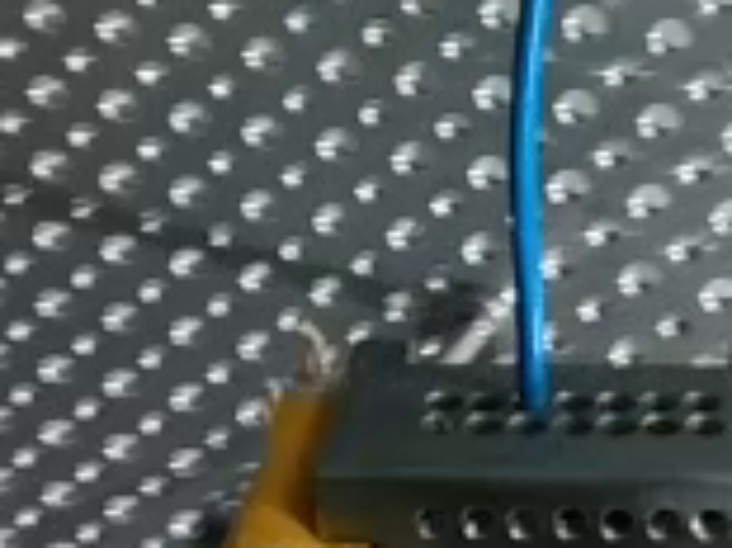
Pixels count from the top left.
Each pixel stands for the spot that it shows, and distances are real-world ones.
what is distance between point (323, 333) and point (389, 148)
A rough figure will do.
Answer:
The distance is about 2 in.
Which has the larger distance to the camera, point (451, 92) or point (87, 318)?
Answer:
Point (87, 318), it's more distant.
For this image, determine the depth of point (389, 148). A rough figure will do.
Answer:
It's 14 in away.
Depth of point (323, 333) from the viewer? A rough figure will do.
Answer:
Approximately 15 in.
